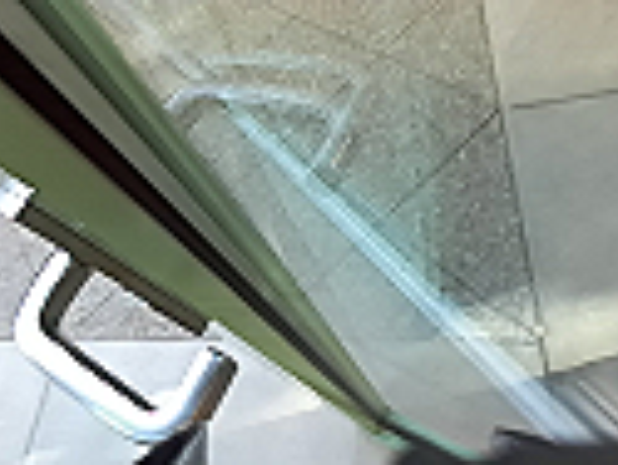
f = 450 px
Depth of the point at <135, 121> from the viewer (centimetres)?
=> approximately 20.0 cm
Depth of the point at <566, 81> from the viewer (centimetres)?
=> approximately 143.0 cm
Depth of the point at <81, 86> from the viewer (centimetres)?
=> approximately 16.7 cm
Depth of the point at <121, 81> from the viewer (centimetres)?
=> approximately 19.0 cm
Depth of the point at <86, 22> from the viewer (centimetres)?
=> approximately 17.4 cm
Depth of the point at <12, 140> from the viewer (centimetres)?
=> approximately 17.3 cm
